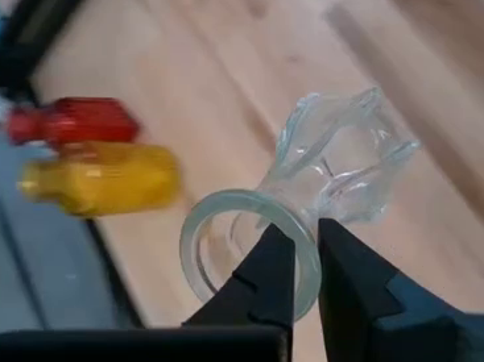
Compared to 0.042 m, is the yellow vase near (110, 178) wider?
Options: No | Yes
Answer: Yes
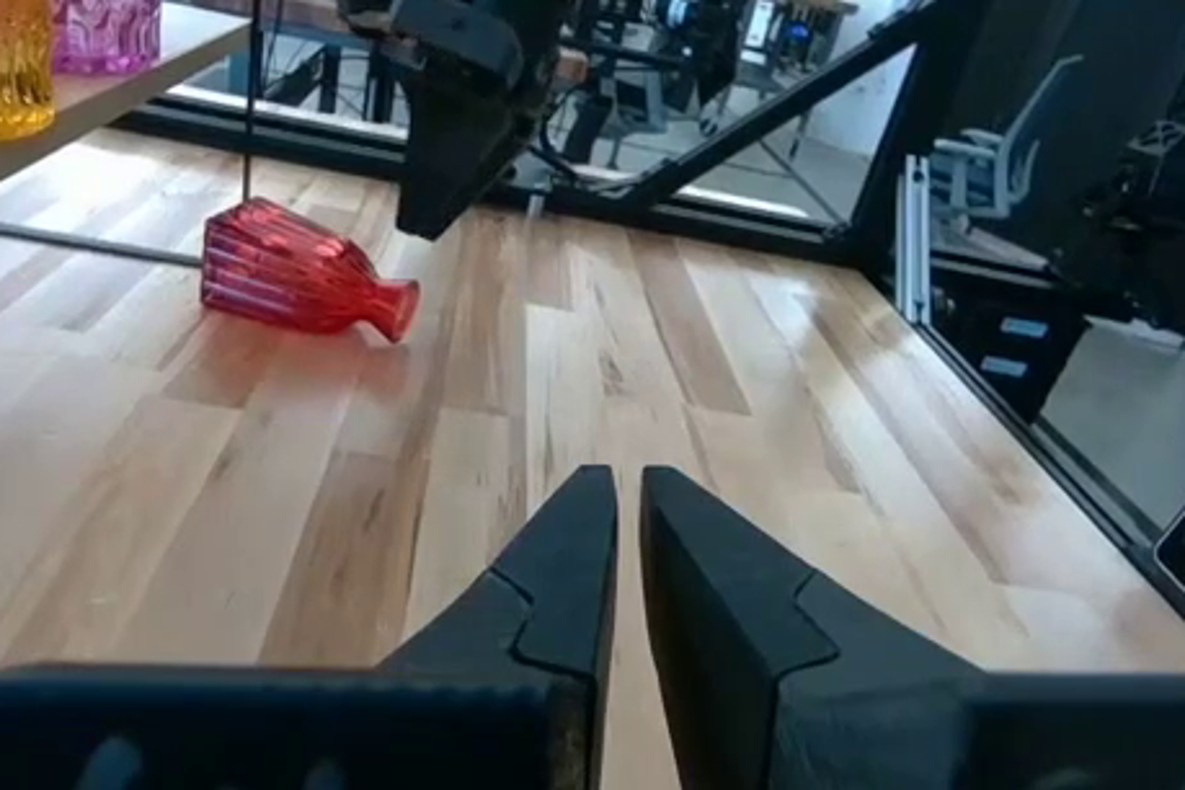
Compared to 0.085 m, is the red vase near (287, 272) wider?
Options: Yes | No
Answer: No
